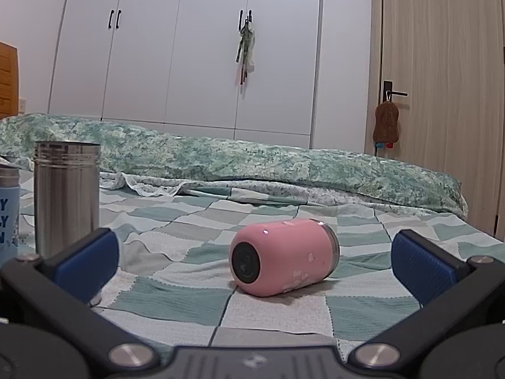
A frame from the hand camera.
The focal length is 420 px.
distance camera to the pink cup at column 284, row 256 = 16.8 inches
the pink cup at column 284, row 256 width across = 3.1 inches
